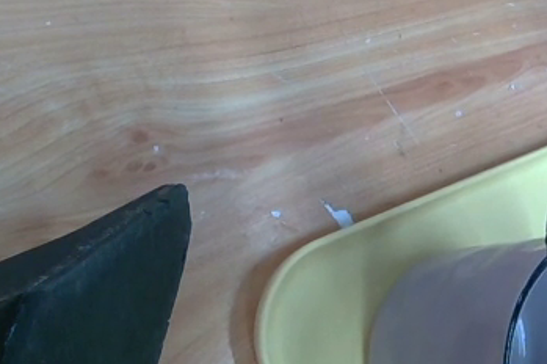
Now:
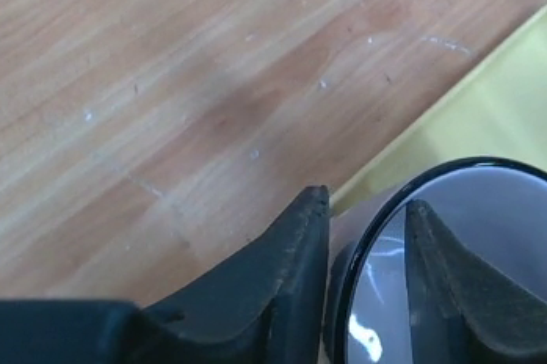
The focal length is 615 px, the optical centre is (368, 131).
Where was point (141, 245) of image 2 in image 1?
[376, 141]
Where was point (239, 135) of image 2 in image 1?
[453, 96]
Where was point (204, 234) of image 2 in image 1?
[415, 153]
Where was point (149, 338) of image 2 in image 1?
on the gripper
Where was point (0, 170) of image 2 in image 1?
[309, 51]
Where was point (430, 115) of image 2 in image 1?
out of view
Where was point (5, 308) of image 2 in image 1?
on the gripper
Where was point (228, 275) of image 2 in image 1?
on the gripper
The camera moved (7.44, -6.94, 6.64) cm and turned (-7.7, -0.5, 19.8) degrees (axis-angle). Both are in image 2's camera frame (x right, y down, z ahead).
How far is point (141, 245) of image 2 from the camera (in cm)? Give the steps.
Same point in image 1: (376, 141)
Lens distortion: small
Without the rotation = (376, 141) rotated by (7.7, 0.5, -19.8) degrees = (370, 55)
Disparity in x = 370 - 141 = 229 px
Pixels from centre = 370 - 368 = 2 px
Depth = (focal length * move right - pixels from centre * move ahead) / disparity = (615 * 7.44 - 2 * 6.64) / 229 = (4575.6 - 13.28) / 229 = 4562.32 / 229 = 19.9 cm
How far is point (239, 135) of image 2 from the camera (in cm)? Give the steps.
Same point in image 1: (453, 96)
Lens distortion: small
Without the rotation = (453, 96) rotated by (7.7, 0.5, -19.8) degrees = (429, -15)
Disparity in x = 429 - 239 = 190 px
Pixels from centre = 429 - 368 = 61 px
Depth = (focal length * move right - pixels from centre * move ahead) / disparity = (615 * 7.44 - 61 * 6.64) / 190 = (4575.6 - 405.04) / 190 = 4170.56 / 190 = 22.0 cm
